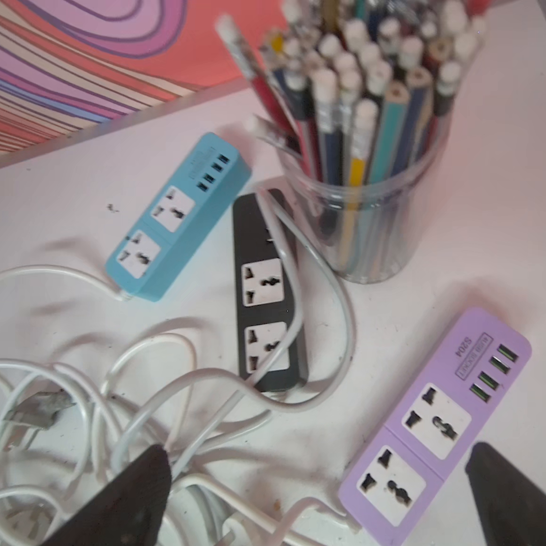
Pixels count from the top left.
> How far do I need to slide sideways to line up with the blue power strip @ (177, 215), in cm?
It comes to 13.3 cm left.
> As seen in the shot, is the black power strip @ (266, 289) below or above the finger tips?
The black power strip @ (266, 289) appears above the finger tips in the shot.
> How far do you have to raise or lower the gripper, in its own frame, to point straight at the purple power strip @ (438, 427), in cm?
For the arm to point straight at the purple power strip @ (438, 427), its up/down shift in the gripper's own frame is 8.8 cm down.
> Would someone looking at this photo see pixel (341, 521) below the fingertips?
Yep.
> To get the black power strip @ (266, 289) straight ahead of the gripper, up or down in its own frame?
In the gripper's frame, pointing straight at the black power strip @ (266, 289) requires the gripper to move down.
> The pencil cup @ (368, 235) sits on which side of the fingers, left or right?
Right.
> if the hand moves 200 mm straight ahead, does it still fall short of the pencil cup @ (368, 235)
Nope.
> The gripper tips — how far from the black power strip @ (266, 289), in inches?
About 6.9 in from the black power strip @ (266, 289).
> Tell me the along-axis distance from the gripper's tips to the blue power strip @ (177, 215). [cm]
Around 22.8 cm forward.
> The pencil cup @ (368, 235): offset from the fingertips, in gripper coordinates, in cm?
Using the gripper's own axes, the move from the fingertips to the pencil cup @ (368, 235) is 2.9 cm right, 2.8 cm up and 11.3 cm forward.
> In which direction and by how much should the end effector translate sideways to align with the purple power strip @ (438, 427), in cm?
Maybe 8.1 cm right.
